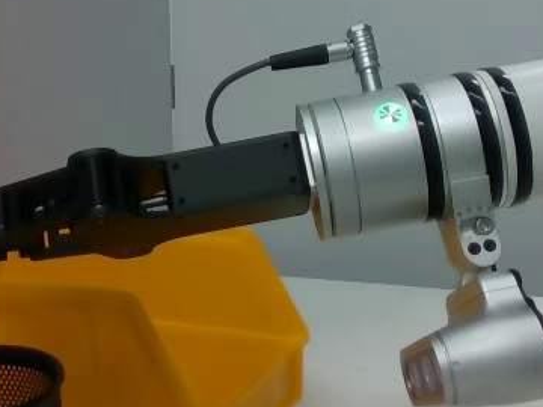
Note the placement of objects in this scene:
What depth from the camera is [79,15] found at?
0.737 metres

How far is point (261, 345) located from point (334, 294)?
0.297m

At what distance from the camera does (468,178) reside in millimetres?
367

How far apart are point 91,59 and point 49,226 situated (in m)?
0.418

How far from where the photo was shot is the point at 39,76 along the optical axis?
68.6cm

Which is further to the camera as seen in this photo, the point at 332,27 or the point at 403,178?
the point at 332,27

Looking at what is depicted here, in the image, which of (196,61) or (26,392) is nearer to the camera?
(26,392)

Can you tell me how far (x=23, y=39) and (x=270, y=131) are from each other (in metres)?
0.327

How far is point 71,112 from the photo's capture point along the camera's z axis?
73.4 cm

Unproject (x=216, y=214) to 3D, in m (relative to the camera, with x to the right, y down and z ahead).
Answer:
(-0.022, 0.005, 0.371)

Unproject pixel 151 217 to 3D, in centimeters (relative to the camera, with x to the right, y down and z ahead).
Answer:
(-4.8, 0.6, 36.7)

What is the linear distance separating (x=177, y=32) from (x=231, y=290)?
0.442 meters

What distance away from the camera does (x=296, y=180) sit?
36.8 cm

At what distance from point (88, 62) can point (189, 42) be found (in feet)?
0.600

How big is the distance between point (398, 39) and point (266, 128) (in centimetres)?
15.9

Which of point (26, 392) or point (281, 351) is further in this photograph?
point (281, 351)

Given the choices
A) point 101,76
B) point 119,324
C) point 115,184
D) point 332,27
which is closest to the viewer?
point 115,184

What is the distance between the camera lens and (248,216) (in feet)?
1.237

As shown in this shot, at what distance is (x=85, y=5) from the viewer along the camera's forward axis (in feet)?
2.441

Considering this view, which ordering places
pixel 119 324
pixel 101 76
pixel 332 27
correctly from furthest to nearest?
pixel 332 27 > pixel 101 76 > pixel 119 324

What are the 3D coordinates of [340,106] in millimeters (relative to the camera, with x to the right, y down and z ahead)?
(28, -40, 377)

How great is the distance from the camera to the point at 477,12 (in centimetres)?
89.4

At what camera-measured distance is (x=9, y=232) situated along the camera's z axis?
0.376 metres
